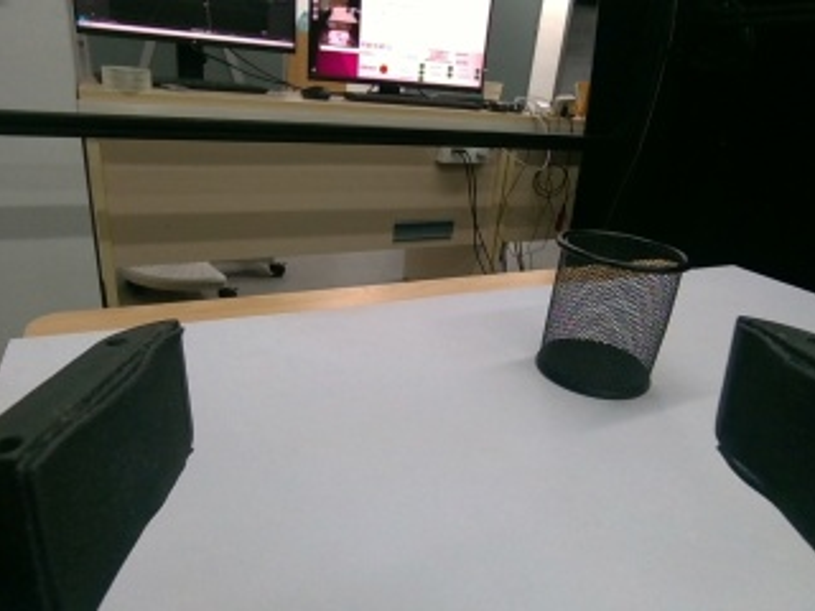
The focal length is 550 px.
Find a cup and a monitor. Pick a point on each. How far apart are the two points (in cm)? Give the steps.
Cup: pixel (620, 271), depth ≈ 34.7 cm
Monitor: pixel (398, 44), depth ≈ 179.6 cm
Difference across the image ≈ 83.9 cm
Depth difference = 179.6 - 34.7 = 144.9 cm
Distance = √(difference across the image² + depth difference²) = √(83.9² + 144.9²) = 167.4 cm
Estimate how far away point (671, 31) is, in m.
1.39
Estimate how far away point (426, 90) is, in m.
1.89
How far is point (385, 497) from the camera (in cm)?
27.3
